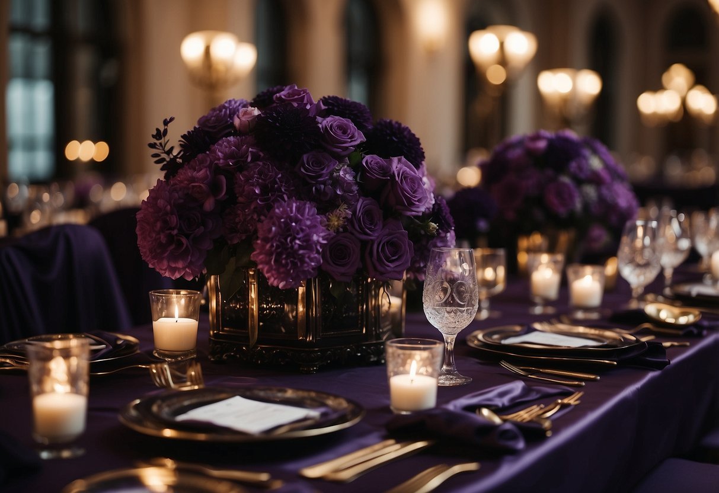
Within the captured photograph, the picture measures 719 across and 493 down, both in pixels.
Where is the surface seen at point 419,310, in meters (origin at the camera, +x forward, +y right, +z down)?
(2.21, 0.15, 0.16)

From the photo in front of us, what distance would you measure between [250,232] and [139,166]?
287 inches

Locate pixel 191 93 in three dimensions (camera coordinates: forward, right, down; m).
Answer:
(8.80, -1.66, -1.52)

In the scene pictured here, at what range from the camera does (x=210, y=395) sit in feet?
4.05

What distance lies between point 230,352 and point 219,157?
35cm

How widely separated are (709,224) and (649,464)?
1.22 meters

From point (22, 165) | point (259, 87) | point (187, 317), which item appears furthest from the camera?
point (259, 87)

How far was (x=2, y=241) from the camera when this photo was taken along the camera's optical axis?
2336 millimetres

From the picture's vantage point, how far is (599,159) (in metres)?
2.87

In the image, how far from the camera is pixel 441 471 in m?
1.00

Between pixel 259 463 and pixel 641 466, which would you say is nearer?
pixel 259 463

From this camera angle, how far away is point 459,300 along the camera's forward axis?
4.75ft

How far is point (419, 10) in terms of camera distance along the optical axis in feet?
38.3

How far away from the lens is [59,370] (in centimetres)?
105

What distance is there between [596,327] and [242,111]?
95 cm

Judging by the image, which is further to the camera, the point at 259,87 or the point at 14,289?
the point at 259,87

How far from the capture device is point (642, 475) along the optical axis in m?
1.60

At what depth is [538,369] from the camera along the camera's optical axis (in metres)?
1.57

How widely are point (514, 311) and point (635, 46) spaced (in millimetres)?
16556

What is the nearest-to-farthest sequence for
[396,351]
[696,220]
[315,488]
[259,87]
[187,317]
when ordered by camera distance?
1. [315,488]
2. [396,351]
3. [187,317]
4. [696,220]
5. [259,87]

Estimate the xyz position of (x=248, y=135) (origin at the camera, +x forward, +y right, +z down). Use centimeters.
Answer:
(152, -19, -19)

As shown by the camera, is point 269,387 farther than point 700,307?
No

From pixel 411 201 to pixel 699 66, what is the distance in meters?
17.9
